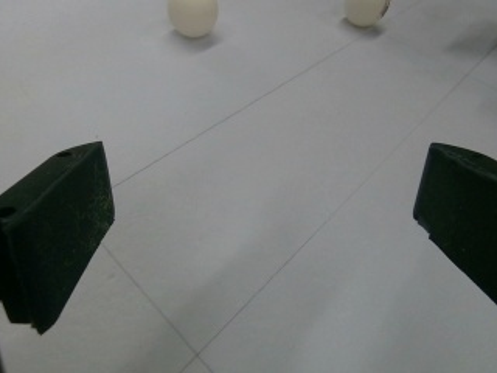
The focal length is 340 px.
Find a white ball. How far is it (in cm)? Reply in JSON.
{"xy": [194, 16], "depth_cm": 25.2}
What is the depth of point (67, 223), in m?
0.074
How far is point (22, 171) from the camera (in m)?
0.176
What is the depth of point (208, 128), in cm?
21.3
